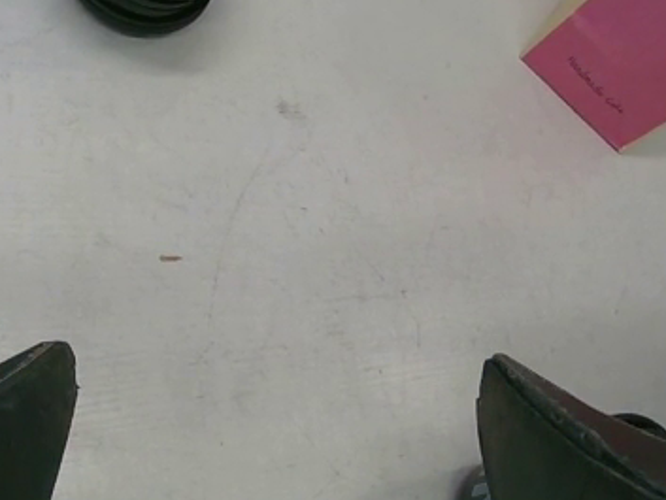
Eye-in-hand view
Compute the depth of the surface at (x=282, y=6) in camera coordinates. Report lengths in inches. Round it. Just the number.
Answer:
20
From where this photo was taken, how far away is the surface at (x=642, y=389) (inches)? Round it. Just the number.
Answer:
20
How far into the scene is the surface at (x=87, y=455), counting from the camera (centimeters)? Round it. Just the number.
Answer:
35
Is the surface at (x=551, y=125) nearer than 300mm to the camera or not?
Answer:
No.
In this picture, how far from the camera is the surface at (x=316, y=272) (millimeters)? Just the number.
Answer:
441
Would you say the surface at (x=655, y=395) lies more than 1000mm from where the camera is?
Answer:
No.
